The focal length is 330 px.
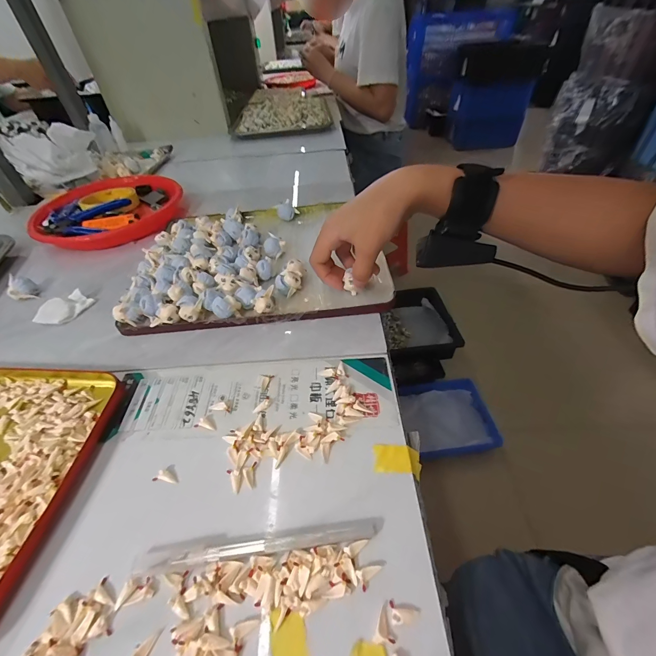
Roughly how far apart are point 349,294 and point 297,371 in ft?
0.359

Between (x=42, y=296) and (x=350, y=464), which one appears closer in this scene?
(x=350, y=464)

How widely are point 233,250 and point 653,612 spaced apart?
0.466 meters

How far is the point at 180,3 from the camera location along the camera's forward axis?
0.678m

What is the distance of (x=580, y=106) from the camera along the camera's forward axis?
1397mm

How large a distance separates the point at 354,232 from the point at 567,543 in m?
0.993

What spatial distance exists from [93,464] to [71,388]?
0.088 metres

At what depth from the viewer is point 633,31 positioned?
1.161 metres

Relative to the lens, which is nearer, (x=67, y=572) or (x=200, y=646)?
(x=200, y=646)

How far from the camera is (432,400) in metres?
1.075

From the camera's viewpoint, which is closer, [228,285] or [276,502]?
[276,502]

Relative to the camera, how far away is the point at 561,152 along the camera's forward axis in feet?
5.020

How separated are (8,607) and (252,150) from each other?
0.842m

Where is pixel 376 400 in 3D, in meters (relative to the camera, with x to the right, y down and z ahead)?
(0.041, 0.061, 0.279)

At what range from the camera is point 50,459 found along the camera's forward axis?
0.247 meters

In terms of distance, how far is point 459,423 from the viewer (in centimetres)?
102.0

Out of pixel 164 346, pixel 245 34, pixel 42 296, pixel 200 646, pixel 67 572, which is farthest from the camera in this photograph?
pixel 245 34

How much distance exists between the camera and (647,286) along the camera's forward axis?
24.2 centimetres

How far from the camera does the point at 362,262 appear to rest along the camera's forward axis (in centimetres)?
32.0

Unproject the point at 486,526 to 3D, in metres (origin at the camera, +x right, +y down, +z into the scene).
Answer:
(0.426, 0.533, 0.880)

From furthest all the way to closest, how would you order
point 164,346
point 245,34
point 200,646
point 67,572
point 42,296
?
point 245,34 > point 42,296 > point 164,346 > point 67,572 > point 200,646

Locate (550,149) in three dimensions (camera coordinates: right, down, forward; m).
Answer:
(1.076, -0.860, 1.585)

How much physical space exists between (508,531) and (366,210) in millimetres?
960
